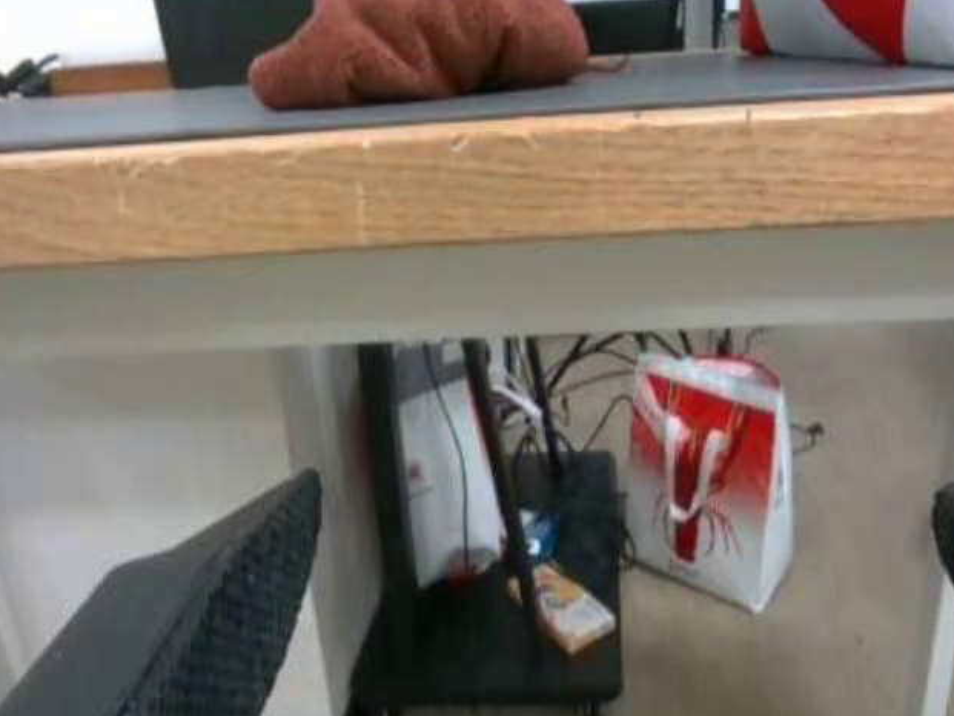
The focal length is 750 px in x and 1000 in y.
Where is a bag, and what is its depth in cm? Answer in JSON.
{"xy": [710, 504], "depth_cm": 141.4}
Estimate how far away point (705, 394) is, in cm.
136.9
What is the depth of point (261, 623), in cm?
9.9
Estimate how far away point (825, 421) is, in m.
1.918
